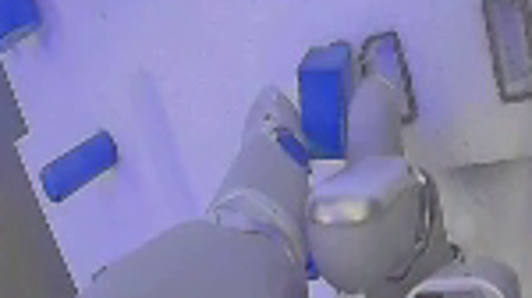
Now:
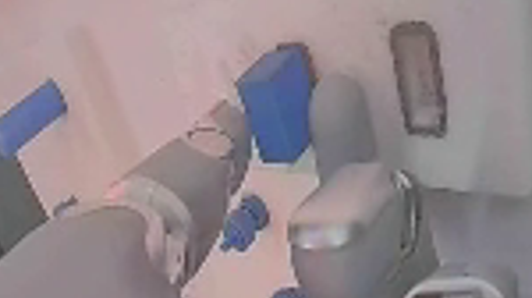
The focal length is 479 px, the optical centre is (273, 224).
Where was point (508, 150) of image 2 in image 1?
out of view
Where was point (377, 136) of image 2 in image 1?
[470, 115]
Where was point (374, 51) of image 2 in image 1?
[465, 24]
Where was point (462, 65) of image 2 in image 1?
out of view
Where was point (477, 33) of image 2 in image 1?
out of view
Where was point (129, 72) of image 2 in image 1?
[192, 111]
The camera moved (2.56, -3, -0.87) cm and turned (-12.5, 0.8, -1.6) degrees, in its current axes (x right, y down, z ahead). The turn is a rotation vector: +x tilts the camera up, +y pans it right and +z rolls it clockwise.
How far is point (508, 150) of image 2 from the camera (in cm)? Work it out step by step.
Match in image 1: out of view, so can't triangulate
Depth by eye ≈ 10.4 cm
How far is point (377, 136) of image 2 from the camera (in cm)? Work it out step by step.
Match in image 1: (470, 115)
Lens distortion: too large to triangulate
Depth by eye ≈ 12.6 cm
